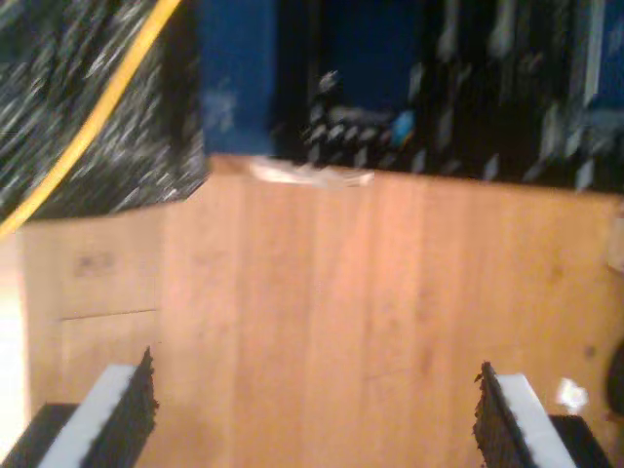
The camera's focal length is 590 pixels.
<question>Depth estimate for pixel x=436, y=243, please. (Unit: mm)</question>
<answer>That's 504mm.</answer>
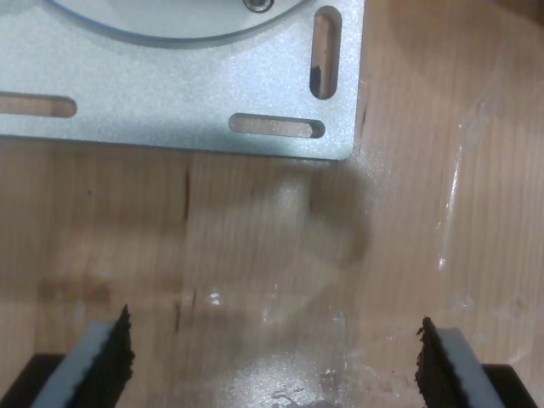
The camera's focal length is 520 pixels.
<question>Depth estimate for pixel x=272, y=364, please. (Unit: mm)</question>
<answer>That's 176mm.</answer>
